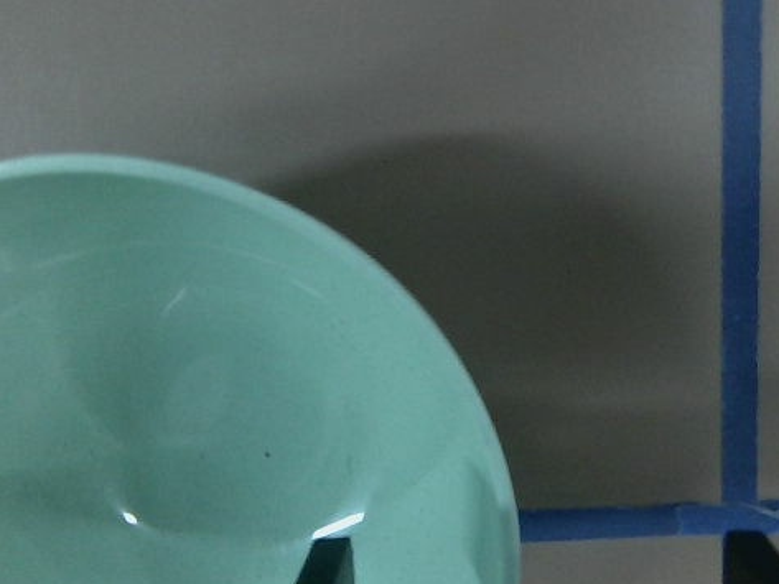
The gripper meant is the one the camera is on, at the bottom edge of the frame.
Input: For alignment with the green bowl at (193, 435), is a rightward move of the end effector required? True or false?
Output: false
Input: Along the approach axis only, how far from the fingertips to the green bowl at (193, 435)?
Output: 4.2 centimetres
